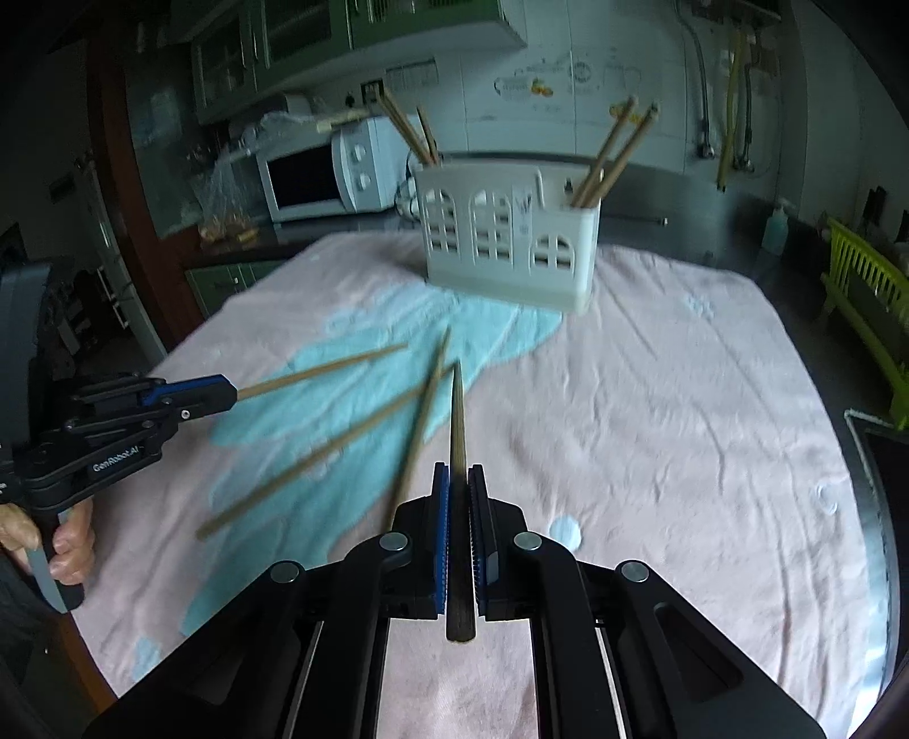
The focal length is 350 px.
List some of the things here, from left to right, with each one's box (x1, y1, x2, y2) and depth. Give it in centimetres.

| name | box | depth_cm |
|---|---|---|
| green cabinet | [185, 260, 284, 319] | 92.9 |
| clear plastic bag | [199, 150, 252, 243] | 88.5 |
| white microwave | [257, 117, 409, 222] | 69.9 |
| white plastic basket | [415, 159, 599, 312] | 31.5 |

